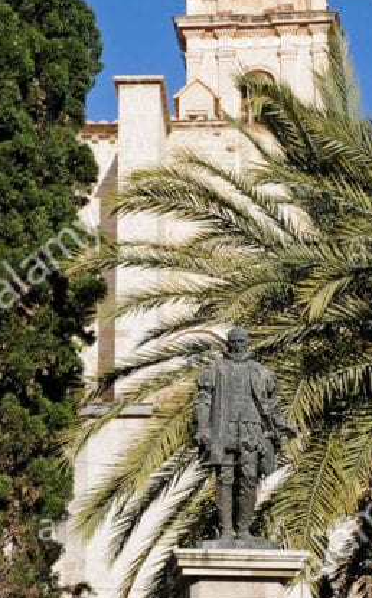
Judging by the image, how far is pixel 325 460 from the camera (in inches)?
400

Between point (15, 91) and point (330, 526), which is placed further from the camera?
point (15, 91)

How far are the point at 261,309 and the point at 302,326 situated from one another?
690 mm

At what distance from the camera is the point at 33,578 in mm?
12534

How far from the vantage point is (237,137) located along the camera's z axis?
95.9 ft

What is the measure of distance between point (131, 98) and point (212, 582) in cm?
1398

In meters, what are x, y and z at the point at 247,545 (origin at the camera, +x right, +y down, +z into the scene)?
(0.46, 1.84, 9.14)

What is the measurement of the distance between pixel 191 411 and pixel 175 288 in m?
1.47

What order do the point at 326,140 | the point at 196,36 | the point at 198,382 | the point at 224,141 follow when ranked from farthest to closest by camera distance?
the point at 196,36 > the point at 224,141 > the point at 326,140 > the point at 198,382

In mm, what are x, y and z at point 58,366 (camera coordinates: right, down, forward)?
(-1351, 717, 12984)

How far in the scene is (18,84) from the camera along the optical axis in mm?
13420

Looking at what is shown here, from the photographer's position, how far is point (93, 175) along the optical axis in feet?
47.0

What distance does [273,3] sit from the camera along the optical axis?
36994 millimetres

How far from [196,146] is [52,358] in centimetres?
1551

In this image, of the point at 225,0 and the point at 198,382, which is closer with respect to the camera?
the point at 198,382

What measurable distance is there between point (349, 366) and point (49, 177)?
14.3 ft

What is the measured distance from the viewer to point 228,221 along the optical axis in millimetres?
12271

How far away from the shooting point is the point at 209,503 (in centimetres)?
1116

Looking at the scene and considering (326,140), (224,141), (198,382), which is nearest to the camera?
(198,382)

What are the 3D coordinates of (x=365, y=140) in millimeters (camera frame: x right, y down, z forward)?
(1728, -1527, 11827)

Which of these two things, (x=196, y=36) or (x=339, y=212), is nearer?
(x=339, y=212)

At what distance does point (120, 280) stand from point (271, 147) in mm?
7138

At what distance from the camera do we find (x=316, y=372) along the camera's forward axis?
11.0 meters
